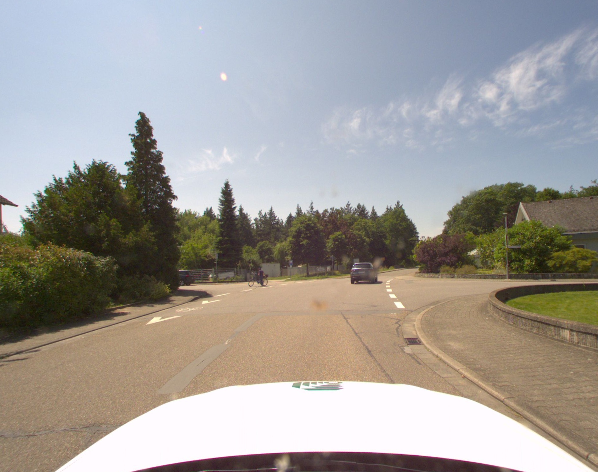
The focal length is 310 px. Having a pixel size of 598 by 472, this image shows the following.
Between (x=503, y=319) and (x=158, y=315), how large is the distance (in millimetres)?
10737

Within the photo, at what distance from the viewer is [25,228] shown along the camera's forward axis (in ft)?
54.2

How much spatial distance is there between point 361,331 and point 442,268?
1030 inches

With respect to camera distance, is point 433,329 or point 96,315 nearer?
point 433,329

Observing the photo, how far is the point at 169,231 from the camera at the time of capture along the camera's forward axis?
70.3 ft

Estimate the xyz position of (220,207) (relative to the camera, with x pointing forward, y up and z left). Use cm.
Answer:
(4397, 373, 1078)

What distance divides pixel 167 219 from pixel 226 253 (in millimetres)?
20577

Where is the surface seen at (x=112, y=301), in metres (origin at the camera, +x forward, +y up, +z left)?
(11.94, -2.49, 7.08)

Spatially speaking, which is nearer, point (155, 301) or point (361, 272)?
point (155, 301)

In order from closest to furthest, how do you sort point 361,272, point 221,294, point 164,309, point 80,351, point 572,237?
point 80,351, point 164,309, point 221,294, point 361,272, point 572,237

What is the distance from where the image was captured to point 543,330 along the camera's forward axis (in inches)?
214

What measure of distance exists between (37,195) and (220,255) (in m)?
28.1

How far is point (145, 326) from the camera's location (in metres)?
8.82

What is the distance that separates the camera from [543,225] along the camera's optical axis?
81.1 ft

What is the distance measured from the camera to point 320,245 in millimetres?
46123

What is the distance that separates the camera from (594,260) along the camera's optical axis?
21.1 metres

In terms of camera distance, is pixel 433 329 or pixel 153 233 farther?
pixel 153 233

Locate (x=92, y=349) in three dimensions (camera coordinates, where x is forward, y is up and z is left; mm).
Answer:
(6253, -2286, 4158)

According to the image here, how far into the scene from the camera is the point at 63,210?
15.2 m

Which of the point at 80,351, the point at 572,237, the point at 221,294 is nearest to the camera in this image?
the point at 80,351

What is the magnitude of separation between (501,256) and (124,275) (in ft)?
90.7

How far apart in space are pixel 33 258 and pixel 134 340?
538cm

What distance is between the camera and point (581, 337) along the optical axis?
15.2 feet
